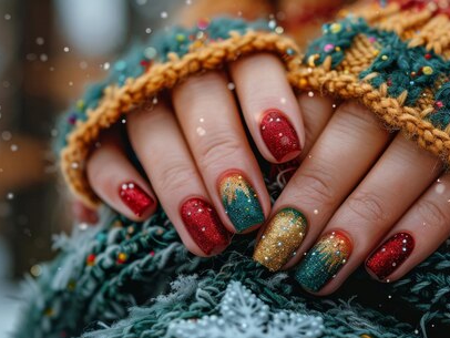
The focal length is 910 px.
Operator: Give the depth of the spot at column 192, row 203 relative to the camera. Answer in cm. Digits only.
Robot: 29.7
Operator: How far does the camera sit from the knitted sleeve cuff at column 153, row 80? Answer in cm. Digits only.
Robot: 30.5
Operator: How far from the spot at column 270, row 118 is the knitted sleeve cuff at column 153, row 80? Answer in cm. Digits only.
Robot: 4.3
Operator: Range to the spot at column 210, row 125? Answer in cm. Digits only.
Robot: 30.1
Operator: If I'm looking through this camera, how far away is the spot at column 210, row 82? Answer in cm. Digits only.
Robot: 31.0
